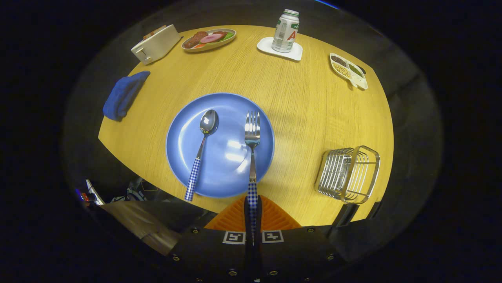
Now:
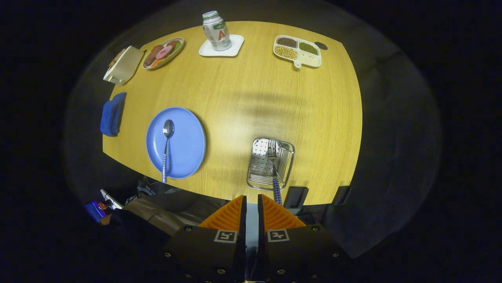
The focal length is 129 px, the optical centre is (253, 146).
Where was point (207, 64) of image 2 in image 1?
[268, 61]
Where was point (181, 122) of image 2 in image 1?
[231, 117]
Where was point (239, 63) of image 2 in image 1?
[302, 69]
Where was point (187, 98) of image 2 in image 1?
[243, 90]
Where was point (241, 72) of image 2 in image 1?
[307, 78]
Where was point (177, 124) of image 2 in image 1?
[222, 119]
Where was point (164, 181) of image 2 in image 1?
[189, 198]
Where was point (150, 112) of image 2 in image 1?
[181, 98]
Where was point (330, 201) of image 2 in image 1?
[365, 216]
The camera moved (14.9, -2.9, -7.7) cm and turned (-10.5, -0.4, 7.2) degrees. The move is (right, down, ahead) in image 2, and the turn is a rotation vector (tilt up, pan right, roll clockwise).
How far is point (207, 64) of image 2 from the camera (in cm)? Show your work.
Match in image 1: (268, 61)
Lens distortion: too large to triangulate
Estimated depth ≈ 30.3 cm
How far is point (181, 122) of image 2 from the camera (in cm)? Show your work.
Match in image 1: (231, 117)
Lens distortion: too large to triangulate
Estimated depth ≈ 30.9 cm
